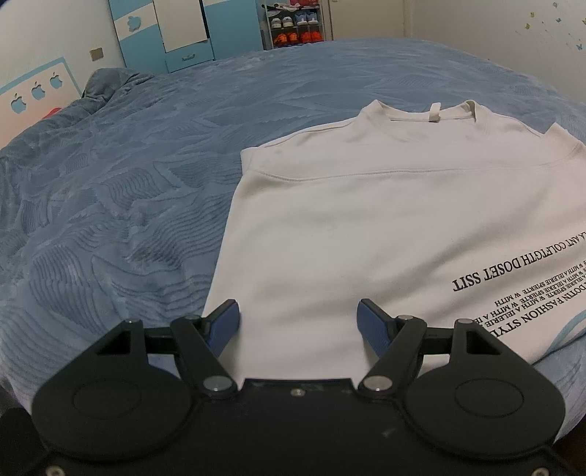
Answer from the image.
Okay, point [297, 149] versus point [169, 301]: which one's closer to the camera? Comparing point [297, 149] with point [169, 301], the nearer to the camera is point [169, 301].
How far apart are point [329, 219] and point [278, 313] in real space, point to point? Give it in mm. A string stretched from point [329, 219] to point [278, 313] would measure 82 mm.
Along the viewing direction, how far away is point [278, 313]? Give it in mm. From where the picture was taken, point [278, 313] is about 158 mm away.
Looking at this photo, what's the depth of point [180, 270]? Give it in mm. The estimated depth of point [180, 270] from the camera is 196 mm.
Is point [412, 97] located more distant from the camera compared to point [329, 219]? True or false? True.
Can you tell if point [263, 349] is more than 300 mm away from the camera? True or false? False.
